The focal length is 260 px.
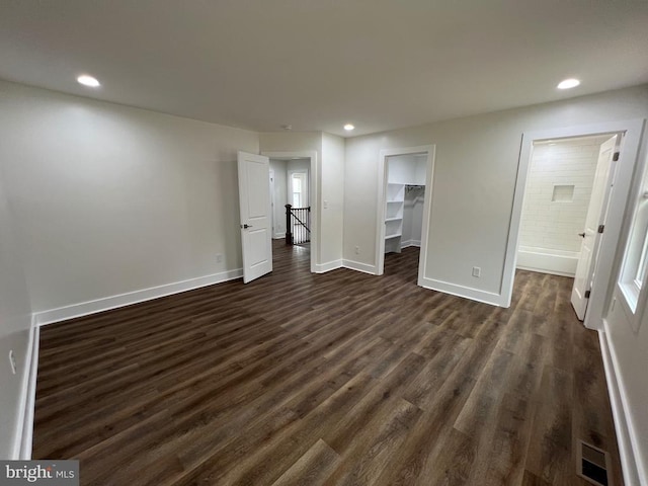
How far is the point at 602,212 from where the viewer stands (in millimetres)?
2727

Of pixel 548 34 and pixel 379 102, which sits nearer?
pixel 548 34

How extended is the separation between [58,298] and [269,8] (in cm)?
358

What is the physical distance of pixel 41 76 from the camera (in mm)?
2285

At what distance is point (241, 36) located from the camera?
5.56 feet

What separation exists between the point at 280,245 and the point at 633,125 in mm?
6374

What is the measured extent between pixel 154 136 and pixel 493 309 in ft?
16.0

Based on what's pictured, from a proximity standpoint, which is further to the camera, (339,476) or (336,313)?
(336,313)

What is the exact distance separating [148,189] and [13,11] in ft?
6.69

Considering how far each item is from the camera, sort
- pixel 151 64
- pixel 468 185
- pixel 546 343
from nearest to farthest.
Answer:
pixel 151 64, pixel 546 343, pixel 468 185

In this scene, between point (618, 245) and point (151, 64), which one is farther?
point (618, 245)

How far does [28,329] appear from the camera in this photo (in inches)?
91.3

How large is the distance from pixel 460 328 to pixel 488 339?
0.28m

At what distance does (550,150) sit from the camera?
489 centimetres

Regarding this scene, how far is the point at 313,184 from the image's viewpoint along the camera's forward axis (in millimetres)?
4488

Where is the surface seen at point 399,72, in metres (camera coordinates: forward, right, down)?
(2.14, 0.63, -1.43)

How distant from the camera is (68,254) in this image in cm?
286

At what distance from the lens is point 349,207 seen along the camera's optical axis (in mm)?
4863

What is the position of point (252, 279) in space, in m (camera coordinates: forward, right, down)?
(4.25, -1.18, 0.61)

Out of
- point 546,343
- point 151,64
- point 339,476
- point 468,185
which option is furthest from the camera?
point 468,185

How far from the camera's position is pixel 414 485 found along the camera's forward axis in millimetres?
1281

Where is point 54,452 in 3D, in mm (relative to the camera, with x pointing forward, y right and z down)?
(1415, -1489, 1154)

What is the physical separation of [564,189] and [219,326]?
6383 millimetres
